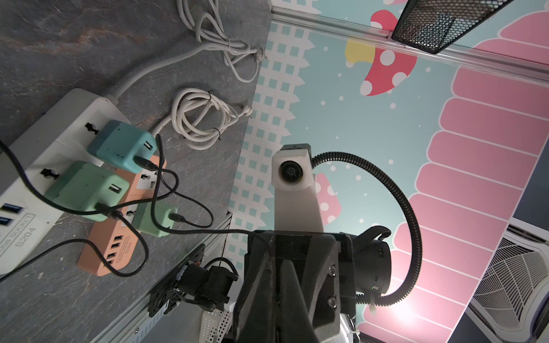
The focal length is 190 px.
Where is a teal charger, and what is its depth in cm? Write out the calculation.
Pixel: (121, 142)
Edges: (113, 165), (133, 126)
Apparent span = √((133 − 113)² + (165 − 126)²) = 44 px
Actual span ≈ 4.2 cm
Distance from the camera = focal length × actual span ÷ apparent span = 190 × 4.2 ÷ 44 = 18.1 cm
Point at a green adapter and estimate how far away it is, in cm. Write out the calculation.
Pixel: (88, 185)
Edges: (79, 210), (95, 165)
Apparent span = √((95 − 79)² + (210 − 165)²) = 48 px
Actual span ≈ 4.0 cm
Distance from the camera = focal length × actual span ÷ apparent span = 190 × 4.0 ÷ 48 = 15.8 cm
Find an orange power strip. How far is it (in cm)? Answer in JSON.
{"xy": [115, 239], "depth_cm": 25.7}
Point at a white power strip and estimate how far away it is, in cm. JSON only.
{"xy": [54, 143], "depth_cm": 16.6}
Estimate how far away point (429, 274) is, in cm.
69.1
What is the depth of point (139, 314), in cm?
39.4
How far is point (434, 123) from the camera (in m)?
0.643
